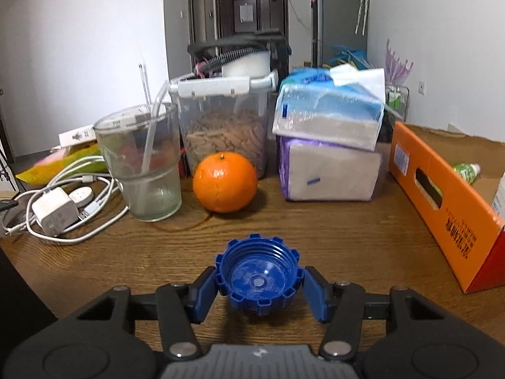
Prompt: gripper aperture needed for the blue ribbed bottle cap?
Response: 5 centimeters.

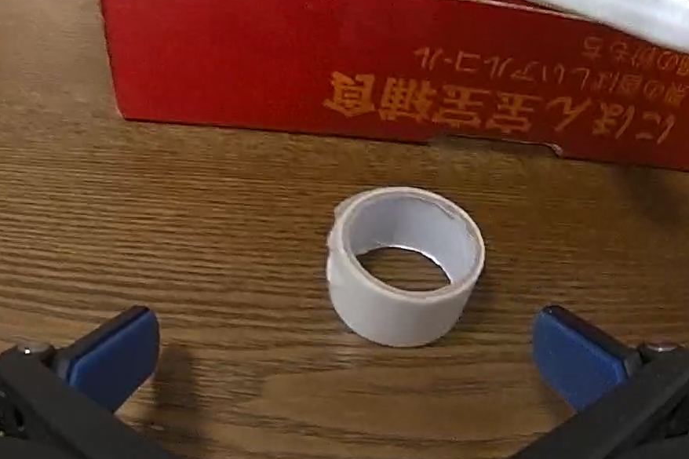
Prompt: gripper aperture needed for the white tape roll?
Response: 4 centimeters.

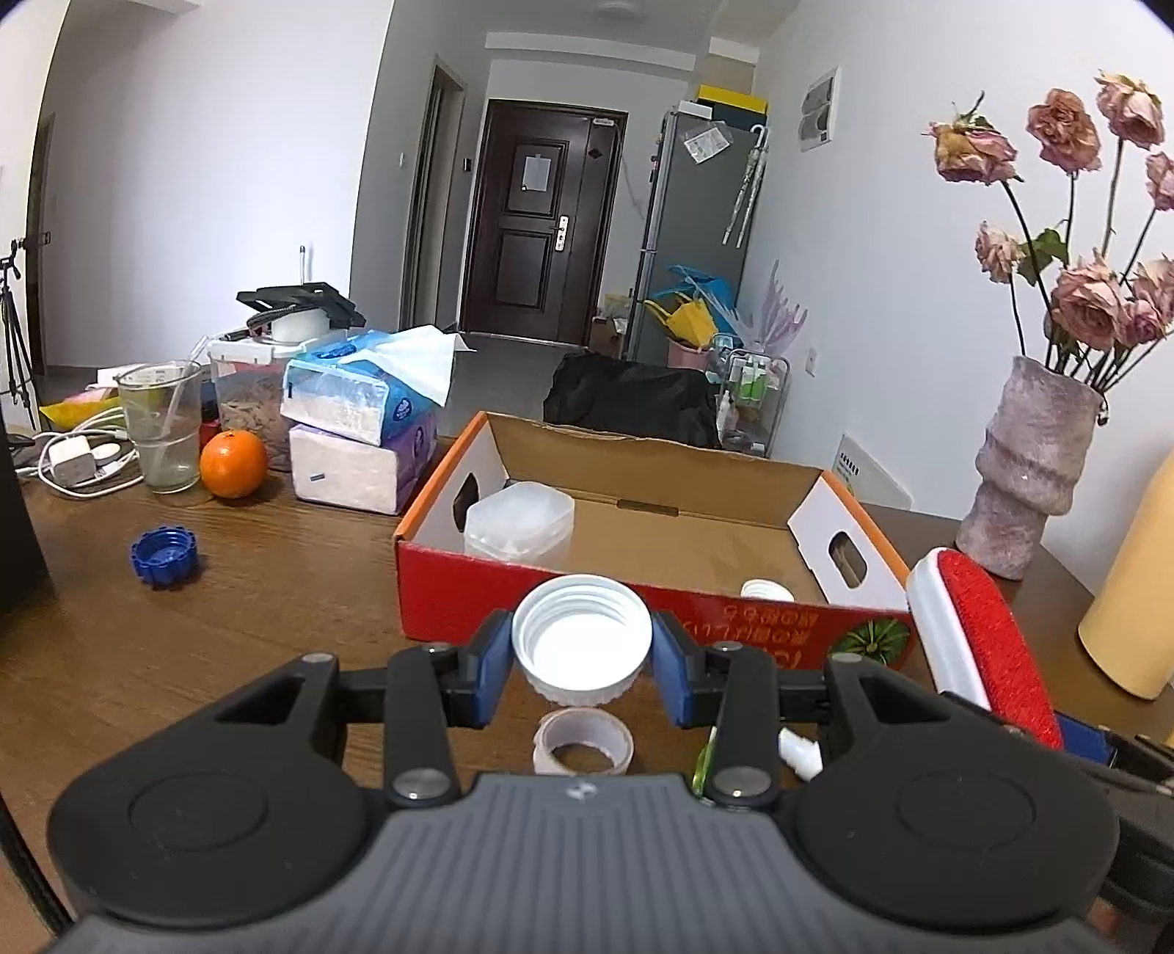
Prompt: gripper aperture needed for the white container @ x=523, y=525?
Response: 6 centimeters.

